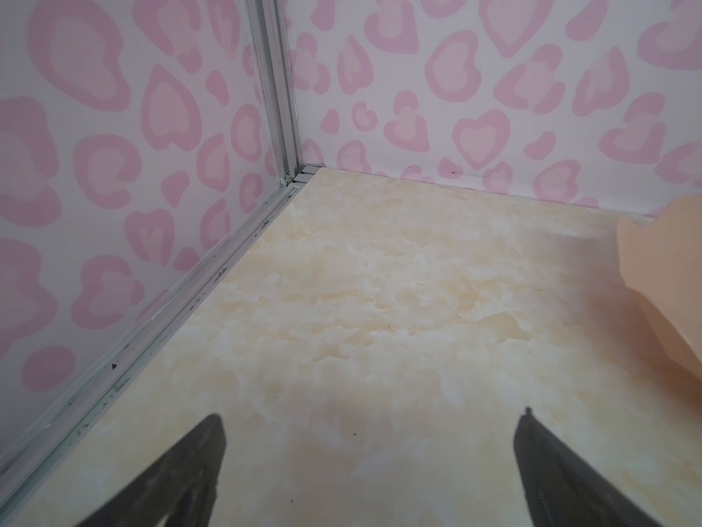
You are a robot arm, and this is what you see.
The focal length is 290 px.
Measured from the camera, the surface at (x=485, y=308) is 10.1 inches away.
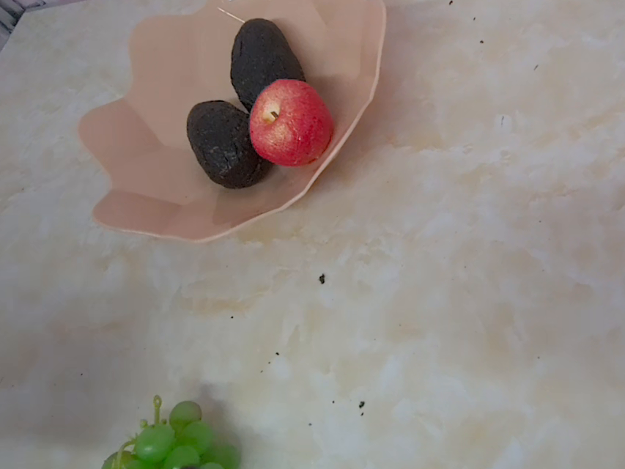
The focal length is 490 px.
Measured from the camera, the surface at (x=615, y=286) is 9.8 inches away.
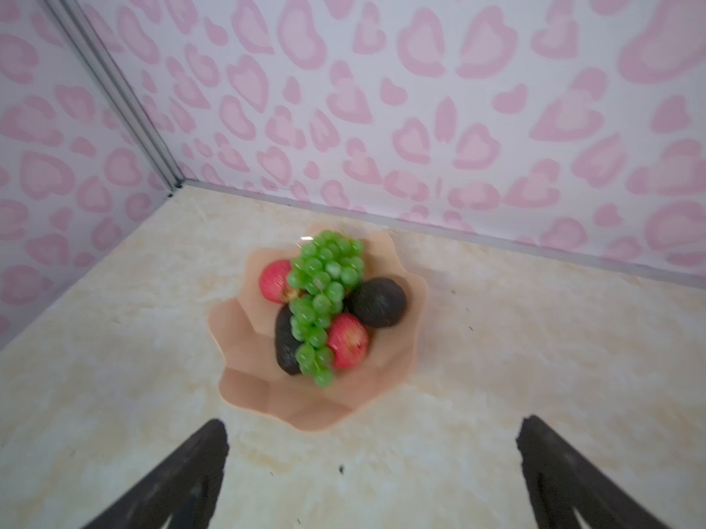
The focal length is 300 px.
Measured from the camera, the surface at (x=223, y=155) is 23.9 inches away.
